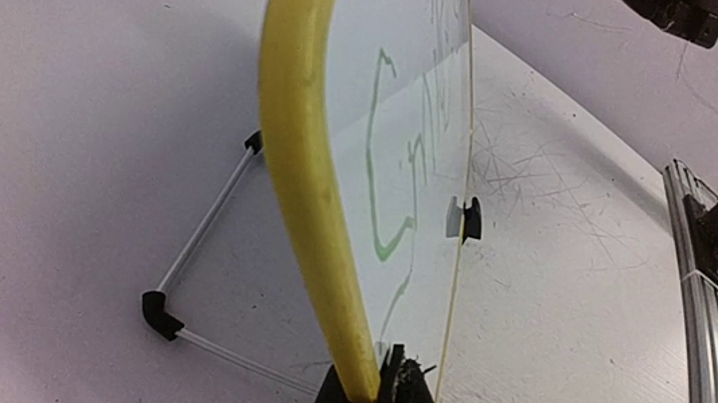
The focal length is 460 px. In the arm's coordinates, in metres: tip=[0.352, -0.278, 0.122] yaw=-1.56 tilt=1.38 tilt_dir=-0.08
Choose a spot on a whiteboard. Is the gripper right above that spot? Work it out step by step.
Whiteboard: at (381, 92)
Going straight down, the gripper lands at: (378, 376)
Gap right in the picture: about -0.023 m
Gap up in the picture: about 0.030 m
Picture right, in the arm's axes = (cos(yaw), sin(yaw)) = (cos(-1.56), sin(-1.56)) = (0.011, -1.000)
Picture up, in the arm's axes = (-sin(yaw), cos(yaw)) = (1.000, 0.011)
Move = gap right * picture right + gap up * picture up = -0.023 * (0.011, -1.000) + 0.030 * (1.000, 0.011) = (0.030, 0.023) m
Goal = tip + move = (0.352, -0.278) + (0.030, 0.023) = (0.382, -0.255) m
Distance to move = sqrt(0.030^2 + 0.023^2) = 0.038 m
Lined up (within 0.02 m)? 0.038 >= 0.02, so no
